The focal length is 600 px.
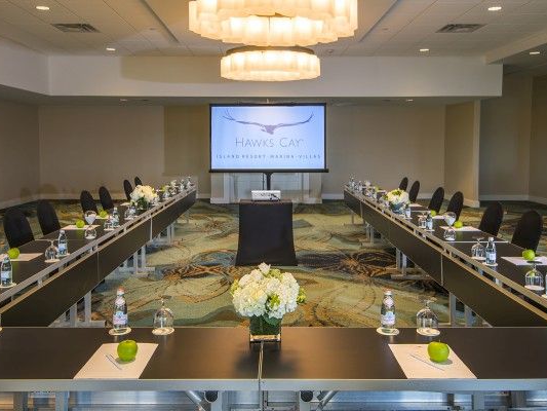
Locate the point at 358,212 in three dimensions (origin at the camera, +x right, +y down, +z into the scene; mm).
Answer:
(1363, 107, 9612)

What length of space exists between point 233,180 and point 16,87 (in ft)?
19.4

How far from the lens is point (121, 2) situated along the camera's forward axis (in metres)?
7.38

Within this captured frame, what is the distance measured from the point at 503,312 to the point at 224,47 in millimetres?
8451

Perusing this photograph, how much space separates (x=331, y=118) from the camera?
52.6 ft

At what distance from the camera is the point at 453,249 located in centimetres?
474

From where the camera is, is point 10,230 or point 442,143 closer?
point 10,230

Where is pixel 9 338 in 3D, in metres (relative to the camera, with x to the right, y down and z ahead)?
(-1.12, 0.56, 2.52)

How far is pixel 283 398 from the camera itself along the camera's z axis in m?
2.26

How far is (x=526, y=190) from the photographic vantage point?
1509 cm

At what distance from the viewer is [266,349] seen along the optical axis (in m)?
2.39

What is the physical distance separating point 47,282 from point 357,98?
32.6 feet

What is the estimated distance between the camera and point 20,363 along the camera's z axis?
224cm

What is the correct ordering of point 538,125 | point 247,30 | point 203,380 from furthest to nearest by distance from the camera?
1. point 538,125
2. point 247,30
3. point 203,380

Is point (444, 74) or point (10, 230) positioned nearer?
point (10, 230)

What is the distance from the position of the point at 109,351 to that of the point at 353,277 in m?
4.82

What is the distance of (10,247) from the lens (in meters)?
5.51

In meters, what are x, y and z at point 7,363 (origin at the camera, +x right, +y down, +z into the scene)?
(-1.00, 0.59, 2.24)

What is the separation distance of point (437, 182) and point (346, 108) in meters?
3.15

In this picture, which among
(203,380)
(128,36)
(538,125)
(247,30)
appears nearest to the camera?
(203,380)

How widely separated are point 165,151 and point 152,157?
396 millimetres

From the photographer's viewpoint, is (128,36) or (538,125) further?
(538,125)

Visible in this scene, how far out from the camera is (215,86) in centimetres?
1222
